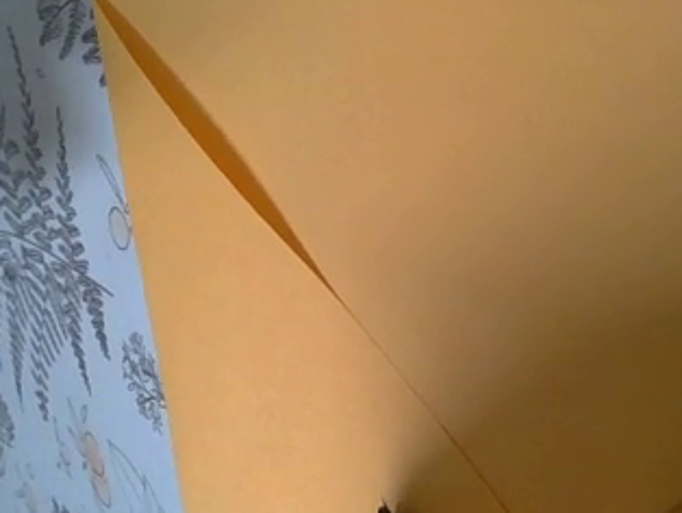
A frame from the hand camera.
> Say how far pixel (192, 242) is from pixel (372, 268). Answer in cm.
4.1
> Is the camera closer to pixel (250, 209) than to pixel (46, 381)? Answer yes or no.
Yes
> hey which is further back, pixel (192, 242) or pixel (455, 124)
pixel (192, 242)
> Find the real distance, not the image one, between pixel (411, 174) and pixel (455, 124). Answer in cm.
0.8
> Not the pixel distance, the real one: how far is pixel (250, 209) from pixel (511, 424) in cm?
4.4
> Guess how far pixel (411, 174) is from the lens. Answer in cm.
8.0
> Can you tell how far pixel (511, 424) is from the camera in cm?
7.7
